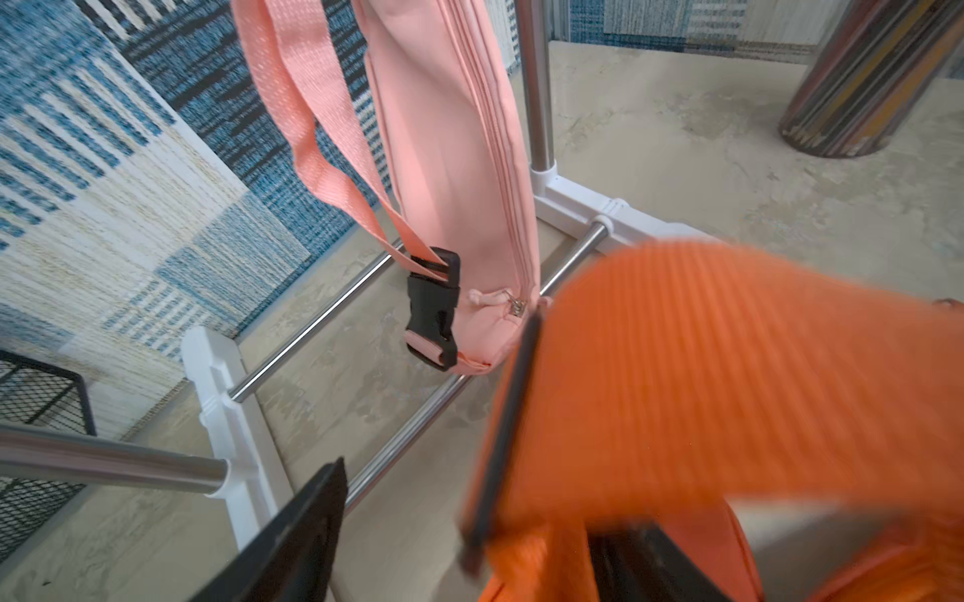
Relative to where the gripper currently aims, the strap at pixel column 289, row 51 lies 7 cm left and 11 cm up.
Ignoring sideways offset, the strap at pixel column 289, row 51 is ahead of the fingertips along the tool axis by 10 cm.
